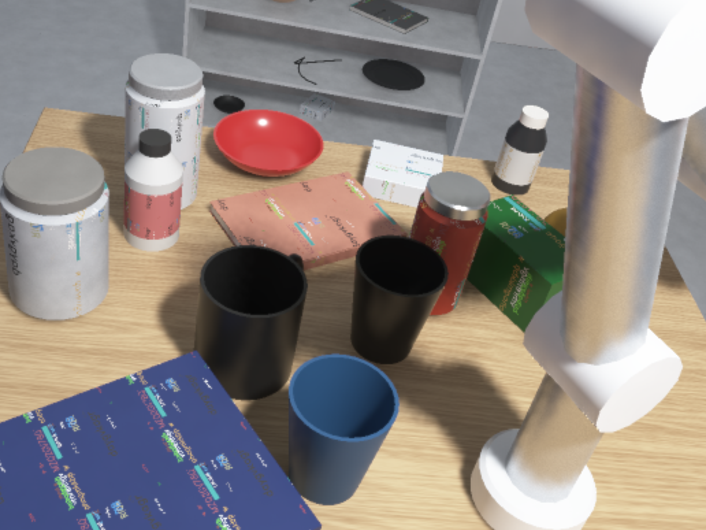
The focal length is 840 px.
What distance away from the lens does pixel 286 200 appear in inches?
35.63

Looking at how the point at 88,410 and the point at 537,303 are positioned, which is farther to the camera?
the point at 537,303

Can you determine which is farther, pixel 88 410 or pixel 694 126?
pixel 88 410

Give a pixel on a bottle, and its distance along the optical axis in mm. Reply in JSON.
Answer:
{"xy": [152, 193], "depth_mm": 779}

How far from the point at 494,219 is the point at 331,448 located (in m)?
0.347

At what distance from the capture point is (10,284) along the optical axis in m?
0.721

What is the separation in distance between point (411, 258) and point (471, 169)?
0.314 metres

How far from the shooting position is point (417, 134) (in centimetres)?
250.5

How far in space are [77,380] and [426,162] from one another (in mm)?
481

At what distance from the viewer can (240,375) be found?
685mm

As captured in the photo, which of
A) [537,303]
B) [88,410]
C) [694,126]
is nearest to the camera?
[694,126]

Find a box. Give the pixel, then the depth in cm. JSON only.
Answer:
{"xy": [517, 260], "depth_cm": 81.0}

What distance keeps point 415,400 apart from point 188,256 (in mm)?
265

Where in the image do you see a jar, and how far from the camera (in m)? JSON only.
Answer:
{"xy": [167, 108], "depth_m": 0.785}

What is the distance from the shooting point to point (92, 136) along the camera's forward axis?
956 millimetres

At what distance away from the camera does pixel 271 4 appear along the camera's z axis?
2.197 m

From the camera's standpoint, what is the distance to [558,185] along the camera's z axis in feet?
3.441

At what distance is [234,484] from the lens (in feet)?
1.890

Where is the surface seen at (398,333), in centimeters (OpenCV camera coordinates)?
(3.9, 5.9, 73.3)

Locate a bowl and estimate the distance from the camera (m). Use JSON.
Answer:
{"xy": [268, 141], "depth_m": 1.004}

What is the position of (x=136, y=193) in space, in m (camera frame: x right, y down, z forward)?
(-0.204, -0.067, 0.782)
